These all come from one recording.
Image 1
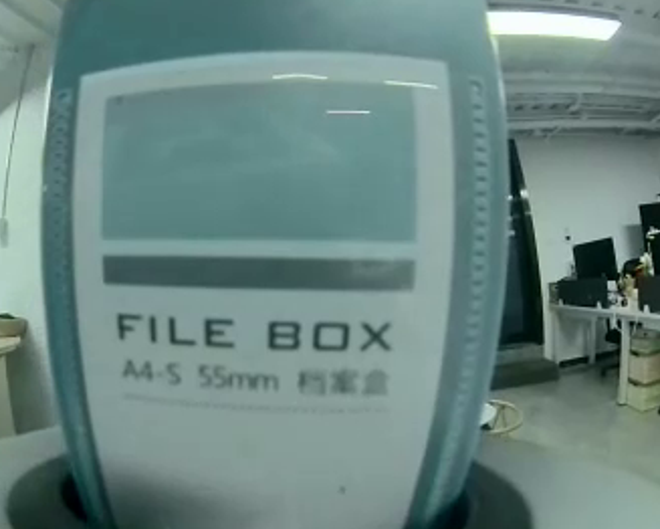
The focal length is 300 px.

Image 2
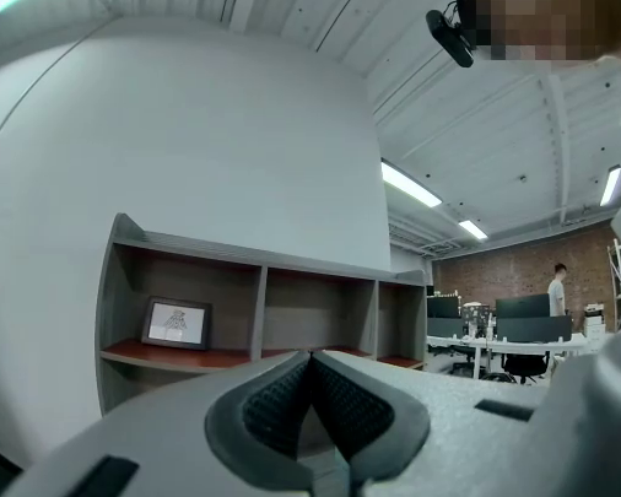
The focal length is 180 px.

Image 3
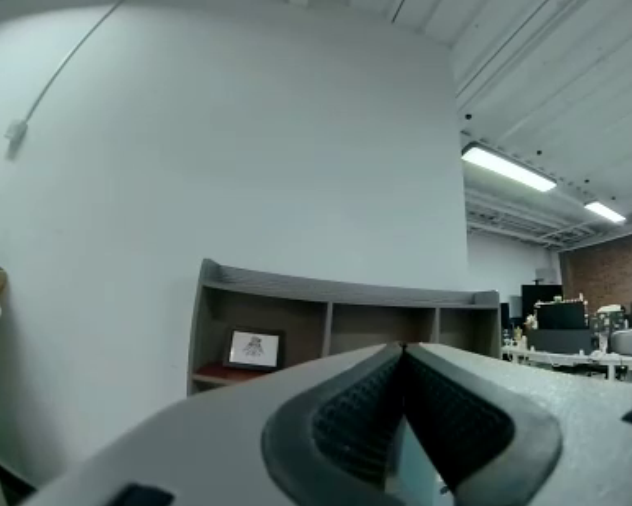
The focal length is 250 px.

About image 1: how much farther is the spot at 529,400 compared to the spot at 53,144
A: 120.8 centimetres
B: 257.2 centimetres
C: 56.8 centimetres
B
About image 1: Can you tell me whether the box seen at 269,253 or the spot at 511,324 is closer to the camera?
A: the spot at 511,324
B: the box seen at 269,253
B
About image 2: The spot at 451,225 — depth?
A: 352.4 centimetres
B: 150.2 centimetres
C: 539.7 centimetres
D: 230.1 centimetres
A
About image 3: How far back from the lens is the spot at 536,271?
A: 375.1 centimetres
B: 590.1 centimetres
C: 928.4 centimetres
A
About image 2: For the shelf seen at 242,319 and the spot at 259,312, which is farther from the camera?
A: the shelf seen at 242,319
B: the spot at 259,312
A
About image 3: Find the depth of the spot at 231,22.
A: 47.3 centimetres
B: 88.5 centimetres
B
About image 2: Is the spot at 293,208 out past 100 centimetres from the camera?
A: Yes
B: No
B
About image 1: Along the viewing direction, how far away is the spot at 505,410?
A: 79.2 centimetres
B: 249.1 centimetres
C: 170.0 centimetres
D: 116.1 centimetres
D
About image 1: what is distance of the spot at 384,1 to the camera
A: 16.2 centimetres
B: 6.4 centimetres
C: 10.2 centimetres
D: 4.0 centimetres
D
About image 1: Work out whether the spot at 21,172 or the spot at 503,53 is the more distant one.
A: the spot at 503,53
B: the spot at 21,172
A
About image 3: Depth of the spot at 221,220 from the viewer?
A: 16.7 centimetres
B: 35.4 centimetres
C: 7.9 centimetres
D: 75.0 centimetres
D
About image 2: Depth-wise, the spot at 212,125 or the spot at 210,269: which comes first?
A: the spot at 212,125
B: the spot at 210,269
B
